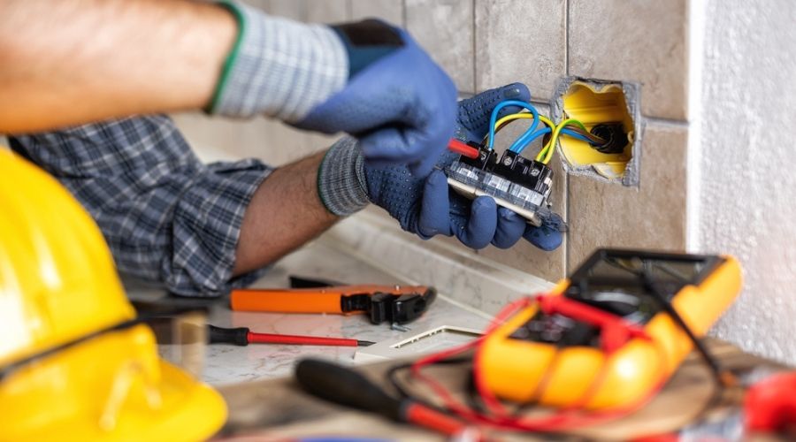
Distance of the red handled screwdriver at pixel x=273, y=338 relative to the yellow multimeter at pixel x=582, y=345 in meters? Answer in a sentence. The vector from the yellow multimeter at pixel x=582, y=345 to the red handled screwdriver at pixel x=273, y=338 has a length of 0.40 m.
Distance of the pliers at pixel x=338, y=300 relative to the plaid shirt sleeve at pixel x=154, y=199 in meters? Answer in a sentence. The vector from the plaid shirt sleeve at pixel x=154, y=199 to the pliers at pixel x=338, y=300 has a length of 0.29 m.
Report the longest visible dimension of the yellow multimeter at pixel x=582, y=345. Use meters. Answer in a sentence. Along its longest axis, the yellow multimeter at pixel x=582, y=345 measures 0.18 m.
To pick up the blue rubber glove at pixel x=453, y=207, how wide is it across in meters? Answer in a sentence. The real width of the blue rubber glove at pixel x=453, y=207 is roughly 0.12 m.
